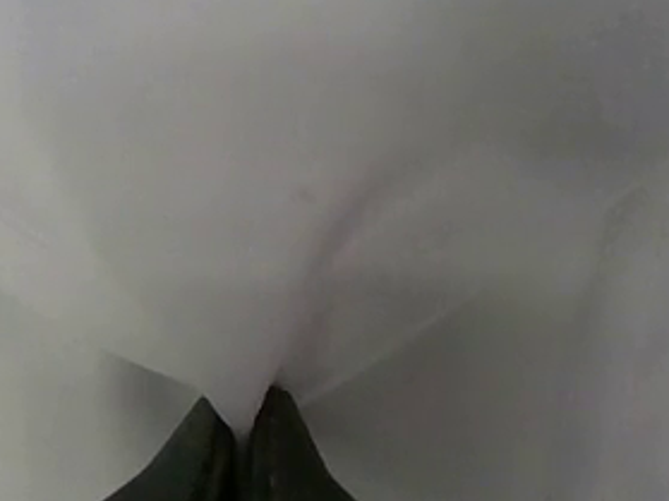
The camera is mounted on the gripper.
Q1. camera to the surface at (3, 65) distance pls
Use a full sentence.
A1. The depth of the surface at (3, 65) is 5.5 in.

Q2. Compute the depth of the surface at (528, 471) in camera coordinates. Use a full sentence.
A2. From the lens, the surface at (528, 471) is about 5.9 in away.

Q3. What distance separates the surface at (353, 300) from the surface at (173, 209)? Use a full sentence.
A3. The vector from the surface at (353, 300) to the surface at (173, 209) has a length of 1.2 in.

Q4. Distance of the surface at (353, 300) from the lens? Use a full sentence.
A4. The z-distance from the camera to the surface at (353, 300) is 5.7 in.

